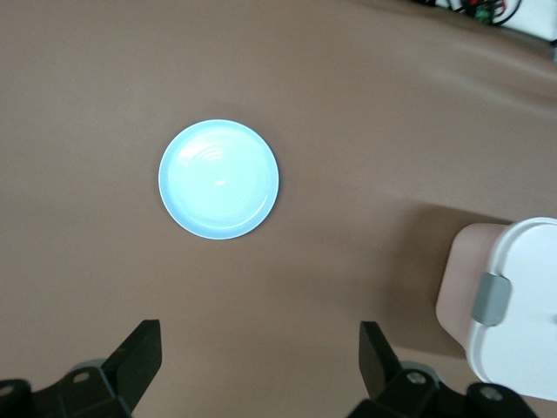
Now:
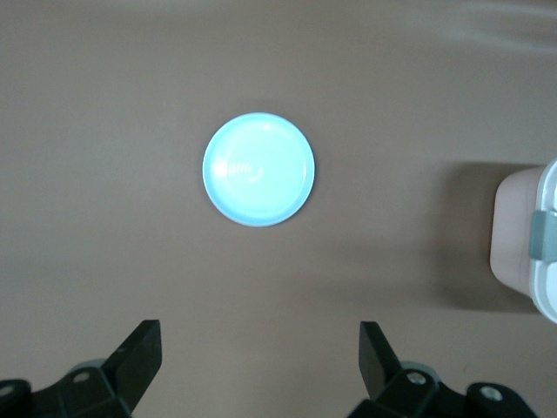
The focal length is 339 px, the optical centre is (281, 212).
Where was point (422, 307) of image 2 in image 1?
hidden
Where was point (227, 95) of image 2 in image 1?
[198, 93]
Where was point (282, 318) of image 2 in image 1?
[222, 334]
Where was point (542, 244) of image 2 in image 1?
[485, 307]
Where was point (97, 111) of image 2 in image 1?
[49, 84]
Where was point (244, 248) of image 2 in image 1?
[192, 258]
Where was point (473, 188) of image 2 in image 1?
[433, 231]
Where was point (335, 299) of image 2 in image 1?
[279, 321]
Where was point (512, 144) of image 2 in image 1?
[477, 193]
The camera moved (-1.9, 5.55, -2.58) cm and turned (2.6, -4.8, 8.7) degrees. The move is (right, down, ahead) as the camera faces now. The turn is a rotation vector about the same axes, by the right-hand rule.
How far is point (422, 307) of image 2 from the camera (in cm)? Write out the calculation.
In image 1: hidden, so can't triangulate
Depth ≈ 58.7 cm
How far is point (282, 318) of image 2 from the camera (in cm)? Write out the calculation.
In image 1: (222, 334)
Lens distortion: small
Corrected for the turn = (222, 334) rotated by (-2.6, 4.8, -8.7) degrees = (270, 356)
Parallax in y = 356 − 318 = 38 px
Pixels from centre = 356 − 212 = 144 px
Depth = (focal length × move down − pixels from centre × move ahead) ÷ parallax = (339 × 5.55 − 144 × (-2.58)) ÷ 38 = (1881.45 − (-371.52)) ÷ 38 = 2252.97 ÷ 38 = 59.3 cm
